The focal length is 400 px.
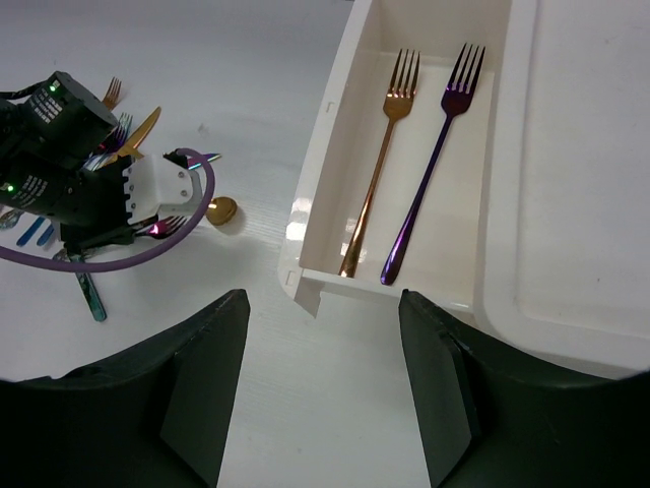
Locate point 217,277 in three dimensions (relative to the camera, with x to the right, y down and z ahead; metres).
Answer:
(-0.125, 0.042, 0.482)

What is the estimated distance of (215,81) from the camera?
57.6 centimetres

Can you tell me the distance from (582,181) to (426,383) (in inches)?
7.00

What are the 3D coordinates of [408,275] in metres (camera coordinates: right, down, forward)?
(0.064, 0.024, 0.296)

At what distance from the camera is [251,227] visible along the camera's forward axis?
19.57 inches

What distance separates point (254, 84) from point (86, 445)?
57.2 centimetres

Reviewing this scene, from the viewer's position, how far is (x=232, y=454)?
1.369 ft

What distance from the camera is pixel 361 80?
12.47 inches

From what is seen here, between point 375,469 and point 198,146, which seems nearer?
point 375,469

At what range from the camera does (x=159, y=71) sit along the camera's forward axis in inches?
23.41

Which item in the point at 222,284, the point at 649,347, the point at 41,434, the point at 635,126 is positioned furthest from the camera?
the point at 222,284

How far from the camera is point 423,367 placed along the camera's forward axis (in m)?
0.113

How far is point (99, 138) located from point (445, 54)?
0.977 feet

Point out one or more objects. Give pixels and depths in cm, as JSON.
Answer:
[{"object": "open drawer", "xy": [320, 173], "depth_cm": 26.3}]

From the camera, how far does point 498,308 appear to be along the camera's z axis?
0.197 metres

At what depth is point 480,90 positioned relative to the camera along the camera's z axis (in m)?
0.332

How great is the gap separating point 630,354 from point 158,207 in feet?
1.170

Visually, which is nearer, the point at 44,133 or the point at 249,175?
the point at 44,133
